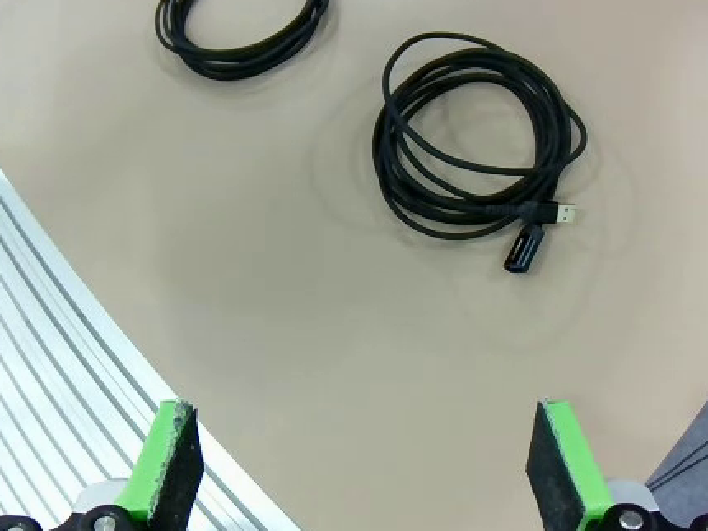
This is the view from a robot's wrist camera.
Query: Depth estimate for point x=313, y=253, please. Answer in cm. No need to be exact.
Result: 40 cm
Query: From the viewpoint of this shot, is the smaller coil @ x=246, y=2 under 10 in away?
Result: no
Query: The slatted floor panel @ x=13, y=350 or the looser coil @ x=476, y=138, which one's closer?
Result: the looser coil
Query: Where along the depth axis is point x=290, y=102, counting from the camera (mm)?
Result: 438 mm
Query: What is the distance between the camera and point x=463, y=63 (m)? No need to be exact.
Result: 0.41 m
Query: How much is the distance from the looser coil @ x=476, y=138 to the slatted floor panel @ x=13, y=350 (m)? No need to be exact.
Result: 0.55 m
